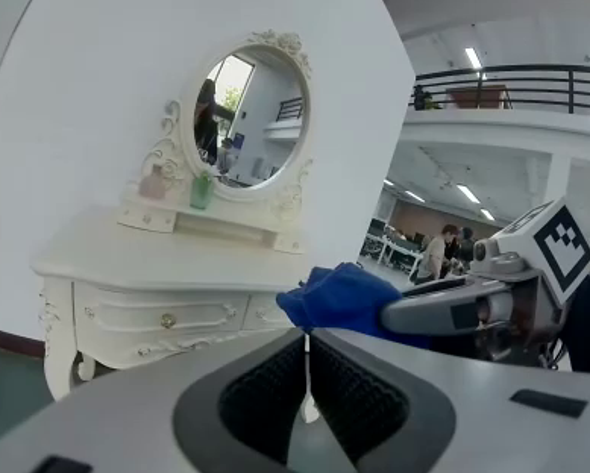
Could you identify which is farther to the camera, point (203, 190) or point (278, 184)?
point (278, 184)

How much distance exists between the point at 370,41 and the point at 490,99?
2763mm

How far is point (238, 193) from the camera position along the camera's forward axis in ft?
2.856

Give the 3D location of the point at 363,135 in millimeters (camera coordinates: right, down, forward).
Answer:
(361, -537, 1106)

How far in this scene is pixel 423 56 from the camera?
12.883 feet

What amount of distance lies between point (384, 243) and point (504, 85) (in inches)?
187.07

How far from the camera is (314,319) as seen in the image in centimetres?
18.0

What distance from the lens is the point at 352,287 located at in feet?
0.611

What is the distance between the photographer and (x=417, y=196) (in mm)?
5267

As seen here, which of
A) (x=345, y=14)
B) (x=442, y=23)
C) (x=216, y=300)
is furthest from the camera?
(x=442, y=23)

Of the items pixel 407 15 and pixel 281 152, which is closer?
pixel 281 152

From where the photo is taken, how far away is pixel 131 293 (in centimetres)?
39.5

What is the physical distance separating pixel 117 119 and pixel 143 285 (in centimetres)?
59.1

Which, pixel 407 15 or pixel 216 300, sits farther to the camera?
pixel 407 15

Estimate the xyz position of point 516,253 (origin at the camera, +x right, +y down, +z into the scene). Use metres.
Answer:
(0.182, 0.019, 0.142)

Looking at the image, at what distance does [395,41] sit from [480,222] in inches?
232.78

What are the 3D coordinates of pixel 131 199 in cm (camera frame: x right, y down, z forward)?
(-47.9, -9.9, 58.9)

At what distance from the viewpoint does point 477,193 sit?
411.7cm

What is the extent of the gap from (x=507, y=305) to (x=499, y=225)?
6.910 m

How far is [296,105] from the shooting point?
0.897 meters

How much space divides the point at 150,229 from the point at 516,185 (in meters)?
5.235

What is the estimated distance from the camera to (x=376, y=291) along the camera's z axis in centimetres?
18.6

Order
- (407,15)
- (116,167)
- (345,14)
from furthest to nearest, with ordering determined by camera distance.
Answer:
(407,15) > (345,14) > (116,167)
